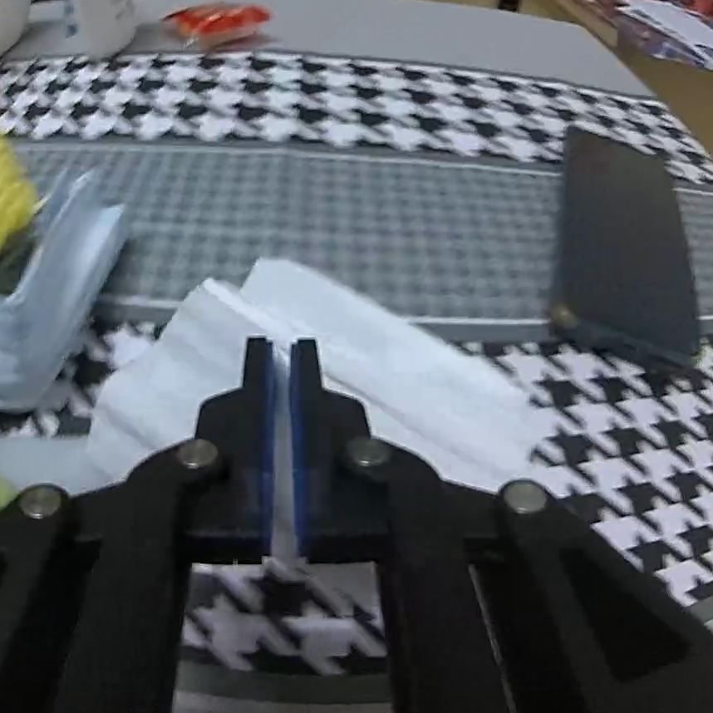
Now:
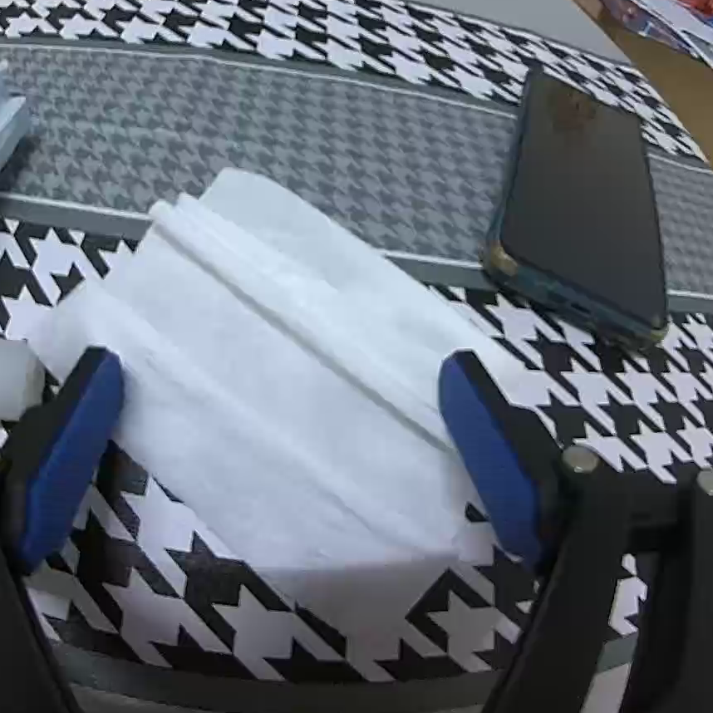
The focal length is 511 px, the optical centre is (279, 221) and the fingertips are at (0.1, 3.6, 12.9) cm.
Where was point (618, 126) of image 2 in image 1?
[648, 169]
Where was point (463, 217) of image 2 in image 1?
[528, 280]
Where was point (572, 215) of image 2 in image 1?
[617, 265]
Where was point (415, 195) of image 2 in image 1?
[485, 265]
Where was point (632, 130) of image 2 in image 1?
[660, 167]
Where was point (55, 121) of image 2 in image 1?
[159, 225]
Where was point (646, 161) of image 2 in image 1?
[675, 196]
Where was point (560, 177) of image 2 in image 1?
[604, 231]
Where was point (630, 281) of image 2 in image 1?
[668, 315]
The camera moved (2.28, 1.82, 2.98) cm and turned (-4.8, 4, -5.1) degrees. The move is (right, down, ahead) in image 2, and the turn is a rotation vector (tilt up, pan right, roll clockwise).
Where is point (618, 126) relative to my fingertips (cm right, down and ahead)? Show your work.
Same point in image 1: (648, 169)
Lens distortion: too large to triangulate
Estimated depth ≈ 22.4 cm
Right of the camera ≈ 18.0 cm
Down from the camera ≈ -5.0 cm
Offset = (right, down, depth) - fingertips = (18.0, -5.0, 22.4) - (0.1, 3.6, 12.9) = (17.9, -8.6, 9.5) cm
Is that point where the fingertips would close? no
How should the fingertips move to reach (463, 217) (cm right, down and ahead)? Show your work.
Same point in image 1: (528, 280)
Lens distortion: too large to triangulate
Estimated depth ≈ 17.8 cm
Right of the camera ≈ 6.7 cm
Down from the camera ≈ -0.1 cm
Offset = (right, down, depth) - fingertips = (6.7, -0.1, 17.8) - (0.1, 3.6, 12.9) = (6.6, -3.7, 4.9) cm
Is that point where the fingertips would close? no
